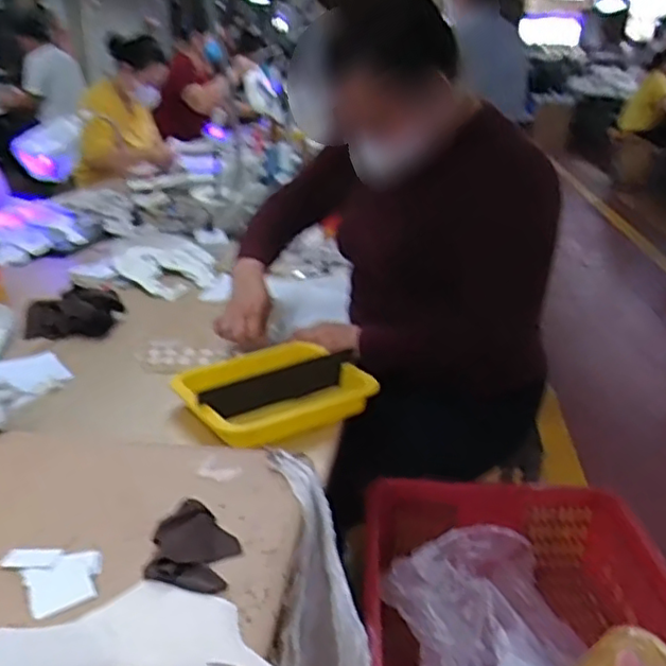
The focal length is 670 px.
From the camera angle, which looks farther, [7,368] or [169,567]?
[7,368]

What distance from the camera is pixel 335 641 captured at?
0.726 m

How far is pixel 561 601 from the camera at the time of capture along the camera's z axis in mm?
1082

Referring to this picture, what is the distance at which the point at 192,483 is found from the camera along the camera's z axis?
2.369 ft

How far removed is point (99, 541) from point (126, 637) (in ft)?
0.413

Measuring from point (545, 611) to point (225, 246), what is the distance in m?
1.002

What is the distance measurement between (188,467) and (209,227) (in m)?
0.973

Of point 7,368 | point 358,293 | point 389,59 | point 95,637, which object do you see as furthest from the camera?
point 358,293

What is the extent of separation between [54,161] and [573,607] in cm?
135.6

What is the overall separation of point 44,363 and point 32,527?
431 mm

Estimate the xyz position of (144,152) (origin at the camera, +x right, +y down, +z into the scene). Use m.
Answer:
(-0.654, -0.628, 2.338)

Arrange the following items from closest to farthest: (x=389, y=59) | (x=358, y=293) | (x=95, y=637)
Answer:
(x=95, y=637)
(x=389, y=59)
(x=358, y=293)

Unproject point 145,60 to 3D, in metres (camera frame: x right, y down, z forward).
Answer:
(-0.640, -0.929, 2.301)

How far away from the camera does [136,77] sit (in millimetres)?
2319

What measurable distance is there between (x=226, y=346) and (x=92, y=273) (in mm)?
450

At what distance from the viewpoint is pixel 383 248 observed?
1218 mm

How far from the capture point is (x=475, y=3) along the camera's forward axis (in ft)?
7.596

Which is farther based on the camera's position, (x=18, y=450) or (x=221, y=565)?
(x=18, y=450)

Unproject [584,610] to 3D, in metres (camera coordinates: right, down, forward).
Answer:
(0.397, 0.437, 1.057)

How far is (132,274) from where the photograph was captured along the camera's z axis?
1388 millimetres

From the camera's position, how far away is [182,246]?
5.051ft

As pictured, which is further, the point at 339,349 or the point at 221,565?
the point at 339,349

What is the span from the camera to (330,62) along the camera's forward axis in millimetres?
913
